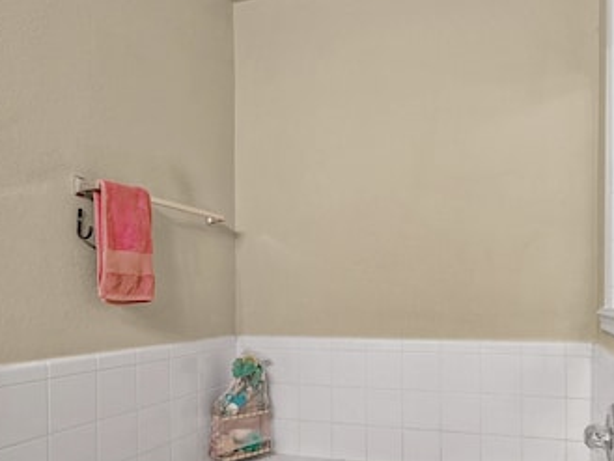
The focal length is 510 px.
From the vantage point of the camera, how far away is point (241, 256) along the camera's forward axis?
2.18 m

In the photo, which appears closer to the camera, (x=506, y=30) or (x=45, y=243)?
(x=45, y=243)

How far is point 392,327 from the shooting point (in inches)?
73.4

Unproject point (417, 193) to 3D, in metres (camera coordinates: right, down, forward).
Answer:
(0.42, -0.13, 1.89)

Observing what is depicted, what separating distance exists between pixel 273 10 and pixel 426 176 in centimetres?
96

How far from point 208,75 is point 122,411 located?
4.19ft

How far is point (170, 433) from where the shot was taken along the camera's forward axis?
5.58 ft

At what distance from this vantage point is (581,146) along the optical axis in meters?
1.66

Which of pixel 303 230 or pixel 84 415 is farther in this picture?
pixel 303 230

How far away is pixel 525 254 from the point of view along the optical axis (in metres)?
1.69

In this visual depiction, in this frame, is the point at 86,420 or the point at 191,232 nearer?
the point at 86,420

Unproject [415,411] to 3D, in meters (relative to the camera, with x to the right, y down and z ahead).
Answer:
(0.40, 0.67, 1.77)

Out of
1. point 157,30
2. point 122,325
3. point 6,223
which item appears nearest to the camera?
point 6,223

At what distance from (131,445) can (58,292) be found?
1.68 feet

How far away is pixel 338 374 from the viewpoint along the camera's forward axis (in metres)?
1.93

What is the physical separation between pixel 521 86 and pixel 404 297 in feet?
2.80

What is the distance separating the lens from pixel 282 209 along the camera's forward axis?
2.13 meters

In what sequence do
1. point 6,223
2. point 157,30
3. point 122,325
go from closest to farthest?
point 6,223 → point 122,325 → point 157,30

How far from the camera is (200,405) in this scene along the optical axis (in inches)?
73.1

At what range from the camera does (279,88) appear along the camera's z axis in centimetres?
220

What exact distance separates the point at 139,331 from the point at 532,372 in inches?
51.8

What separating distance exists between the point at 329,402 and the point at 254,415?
0.96 ft

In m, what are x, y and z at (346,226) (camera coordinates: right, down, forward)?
(0.16, 0.00, 1.99)
